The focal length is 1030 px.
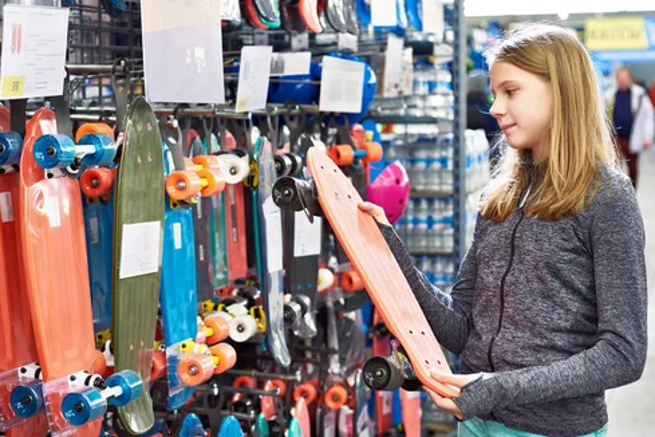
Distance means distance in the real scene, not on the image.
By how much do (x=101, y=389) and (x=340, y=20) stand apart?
58.1 inches

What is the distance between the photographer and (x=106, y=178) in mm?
2157

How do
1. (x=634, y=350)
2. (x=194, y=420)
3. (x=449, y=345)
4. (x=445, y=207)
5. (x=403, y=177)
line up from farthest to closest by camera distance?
(x=445, y=207) → (x=403, y=177) → (x=194, y=420) → (x=449, y=345) → (x=634, y=350)

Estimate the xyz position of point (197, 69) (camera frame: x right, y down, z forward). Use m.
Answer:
(-0.29, -0.34, 2.32)

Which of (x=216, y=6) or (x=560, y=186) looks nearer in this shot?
(x=560, y=186)

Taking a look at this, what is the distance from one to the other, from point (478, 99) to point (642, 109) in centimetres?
513

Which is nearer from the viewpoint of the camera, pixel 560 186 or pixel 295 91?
pixel 560 186

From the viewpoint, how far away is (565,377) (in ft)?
6.00

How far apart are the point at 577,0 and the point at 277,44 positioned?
21099 mm

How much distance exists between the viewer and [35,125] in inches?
79.7

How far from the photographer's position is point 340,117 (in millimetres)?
3209

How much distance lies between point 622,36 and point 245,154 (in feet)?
74.0

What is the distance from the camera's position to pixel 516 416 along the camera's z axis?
6.43ft

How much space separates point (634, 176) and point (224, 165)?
34.2ft

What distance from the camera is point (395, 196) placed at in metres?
3.37

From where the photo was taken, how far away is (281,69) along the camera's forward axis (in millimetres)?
2970

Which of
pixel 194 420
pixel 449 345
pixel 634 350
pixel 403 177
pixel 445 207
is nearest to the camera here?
pixel 634 350

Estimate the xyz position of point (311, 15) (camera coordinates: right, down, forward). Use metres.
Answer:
(-0.05, -0.58, 2.95)

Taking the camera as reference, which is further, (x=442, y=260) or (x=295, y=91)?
(x=442, y=260)

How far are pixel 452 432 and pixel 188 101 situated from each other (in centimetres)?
255

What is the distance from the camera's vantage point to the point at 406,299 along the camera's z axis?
2001mm

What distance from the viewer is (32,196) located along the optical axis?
202cm

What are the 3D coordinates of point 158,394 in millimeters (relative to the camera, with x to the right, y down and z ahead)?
(-470, 491, 2883)
